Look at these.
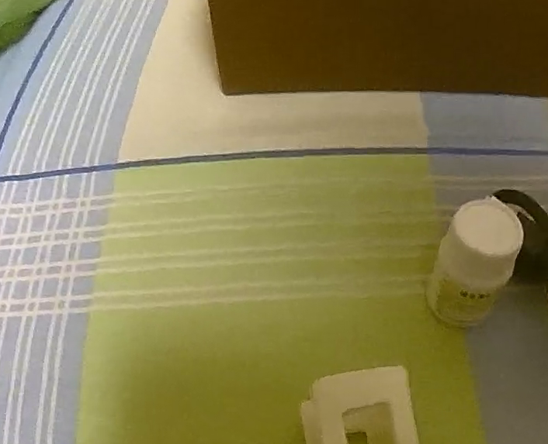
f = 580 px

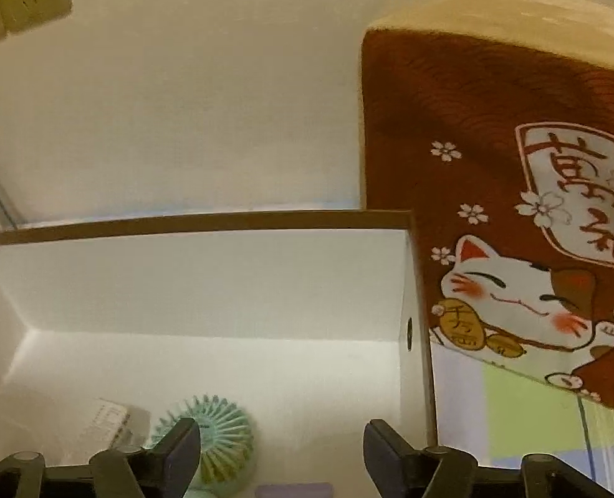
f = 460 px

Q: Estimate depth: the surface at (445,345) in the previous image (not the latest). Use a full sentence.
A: The distance from the camera to the surface at (445,345) in the previous image (not the latest) is 0.205 metres.
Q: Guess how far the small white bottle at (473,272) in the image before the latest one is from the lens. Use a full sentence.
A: The camera depth at the small white bottle at (473,272) in the image before the latest one is 0.182 metres.
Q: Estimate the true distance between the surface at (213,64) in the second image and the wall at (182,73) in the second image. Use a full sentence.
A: Between the surface at (213,64) in the second image and the wall at (182,73) in the second image, the distance is 0.032 metres.
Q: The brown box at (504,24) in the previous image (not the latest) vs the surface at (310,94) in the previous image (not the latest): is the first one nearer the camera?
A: yes
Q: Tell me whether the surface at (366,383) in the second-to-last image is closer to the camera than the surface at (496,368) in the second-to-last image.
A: yes
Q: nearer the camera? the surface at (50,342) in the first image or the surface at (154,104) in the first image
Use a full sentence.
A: In the depth comparison of the surface at (50,342) in the first image and the surface at (154,104) in the first image, the closer one is the surface at (50,342) in the first image.
